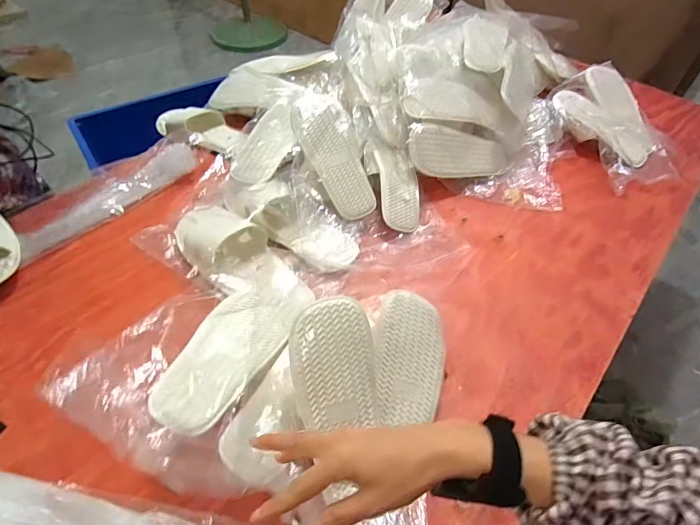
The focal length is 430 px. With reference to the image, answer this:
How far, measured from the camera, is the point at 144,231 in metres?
0.719

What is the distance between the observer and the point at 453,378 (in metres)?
0.595

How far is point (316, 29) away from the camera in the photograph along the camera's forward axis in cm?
229.7

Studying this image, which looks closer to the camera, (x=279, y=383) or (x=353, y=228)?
(x=279, y=383)

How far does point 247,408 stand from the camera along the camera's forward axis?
0.481 metres

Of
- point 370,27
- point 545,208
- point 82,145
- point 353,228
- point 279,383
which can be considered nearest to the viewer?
point 279,383

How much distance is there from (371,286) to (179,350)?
1.002ft

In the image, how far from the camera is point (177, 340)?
0.501 m

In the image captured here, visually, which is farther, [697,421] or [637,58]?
[637,58]

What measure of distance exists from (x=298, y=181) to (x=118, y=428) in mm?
467

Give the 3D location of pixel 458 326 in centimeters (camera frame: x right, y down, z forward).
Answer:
(16.3, 9.7, 64.1)

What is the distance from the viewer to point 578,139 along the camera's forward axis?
0.910 meters

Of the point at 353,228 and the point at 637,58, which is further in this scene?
the point at 637,58

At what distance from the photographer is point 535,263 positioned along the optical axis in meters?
0.729

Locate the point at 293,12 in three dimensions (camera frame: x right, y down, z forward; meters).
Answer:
(-0.301, -1.335, 2.269)

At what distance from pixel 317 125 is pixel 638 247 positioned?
61.3 cm

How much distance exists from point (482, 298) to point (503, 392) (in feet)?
0.499

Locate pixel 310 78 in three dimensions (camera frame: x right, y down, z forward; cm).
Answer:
(-8.6, -40.6, 93.9)

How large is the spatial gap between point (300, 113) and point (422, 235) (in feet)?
0.973

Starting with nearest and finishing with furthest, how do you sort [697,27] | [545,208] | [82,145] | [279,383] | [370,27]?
[279,383] → [545,208] → [370,27] → [82,145] → [697,27]

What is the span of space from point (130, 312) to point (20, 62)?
2.027m

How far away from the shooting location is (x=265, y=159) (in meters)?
0.787

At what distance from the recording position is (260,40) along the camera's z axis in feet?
7.714
